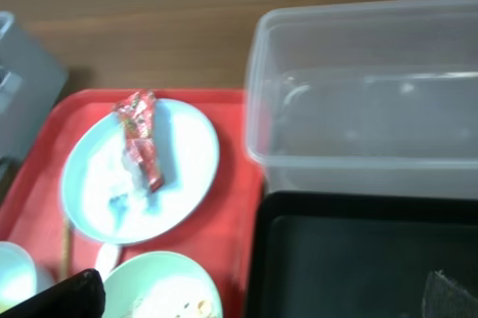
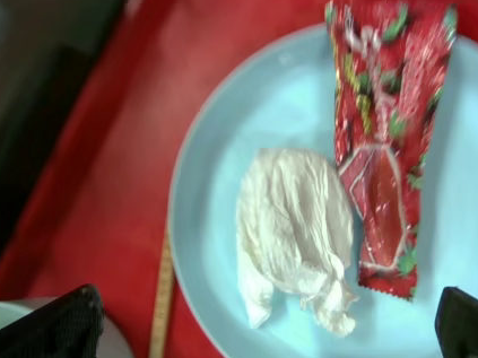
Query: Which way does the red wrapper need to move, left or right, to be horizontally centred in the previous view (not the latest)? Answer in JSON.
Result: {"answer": "right"}
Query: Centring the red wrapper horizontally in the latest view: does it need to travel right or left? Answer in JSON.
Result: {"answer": "left"}
